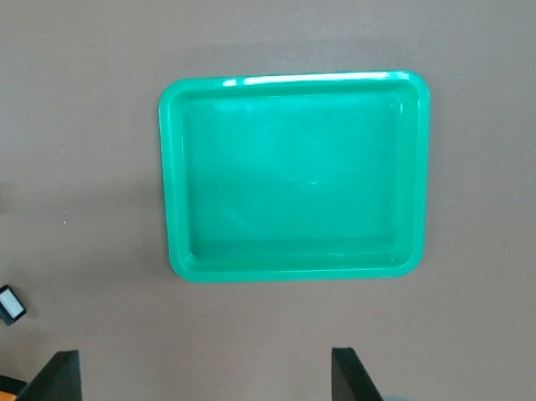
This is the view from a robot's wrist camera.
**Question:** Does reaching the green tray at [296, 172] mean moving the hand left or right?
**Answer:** From what I can see, right.

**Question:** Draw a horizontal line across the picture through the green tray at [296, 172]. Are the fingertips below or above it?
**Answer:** In the picture, the fingertips are below the green tray at [296, 172].

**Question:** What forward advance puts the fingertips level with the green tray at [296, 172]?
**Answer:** About 40.7 centimeters, forward only.

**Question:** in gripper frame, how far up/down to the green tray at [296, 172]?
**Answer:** Go 5.1 centimeters up.

